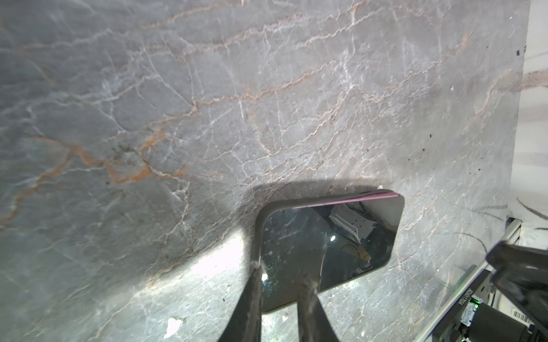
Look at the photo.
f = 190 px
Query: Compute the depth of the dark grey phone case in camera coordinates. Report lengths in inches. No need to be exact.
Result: 5 inches
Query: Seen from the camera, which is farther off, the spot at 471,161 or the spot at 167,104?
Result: The spot at 471,161
